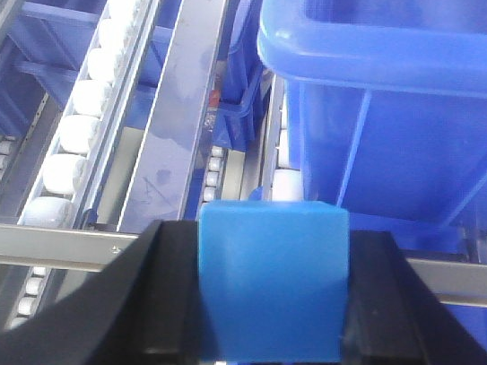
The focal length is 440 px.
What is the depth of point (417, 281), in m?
0.094
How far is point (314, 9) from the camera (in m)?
0.174
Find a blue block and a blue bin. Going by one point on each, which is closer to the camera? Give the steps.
Blue block: pixel (273, 258), depth ≈ 9.8 cm
Blue bin: pixel (418, 71), depth ≈ 15.7 cm
Comparison: 9.8 < 15.7
Closer: blue block
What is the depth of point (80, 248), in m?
0.293
